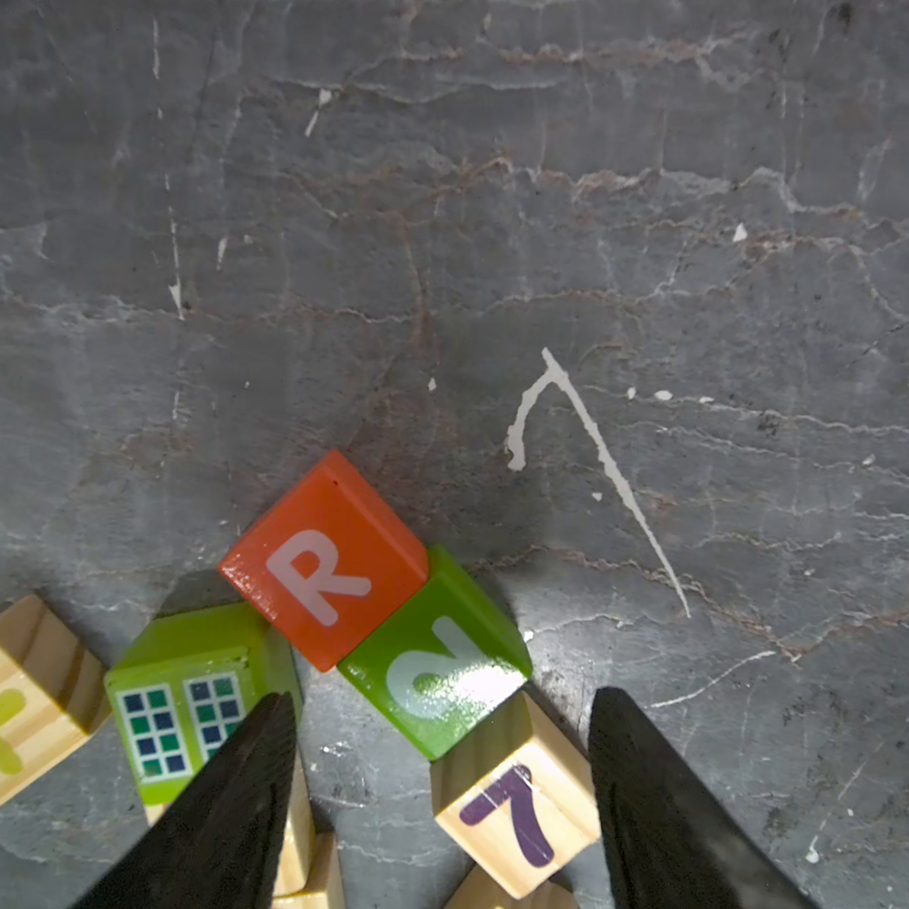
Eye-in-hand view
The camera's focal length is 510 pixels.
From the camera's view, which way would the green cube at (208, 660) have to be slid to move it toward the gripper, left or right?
Right
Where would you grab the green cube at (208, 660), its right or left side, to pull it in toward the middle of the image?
Right
